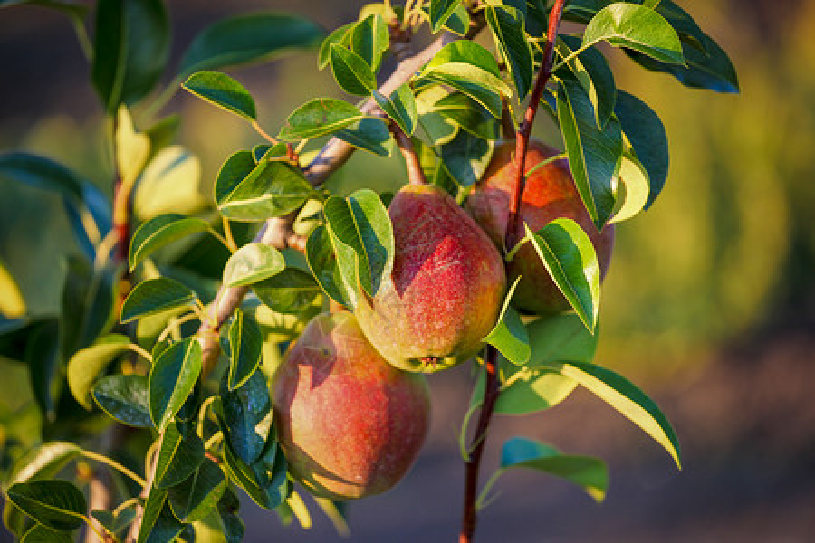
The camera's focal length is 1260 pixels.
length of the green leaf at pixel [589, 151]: 7 cm
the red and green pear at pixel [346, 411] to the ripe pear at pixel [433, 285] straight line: 9 cm
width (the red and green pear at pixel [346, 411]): 8 cm
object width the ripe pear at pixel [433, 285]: 7 cm
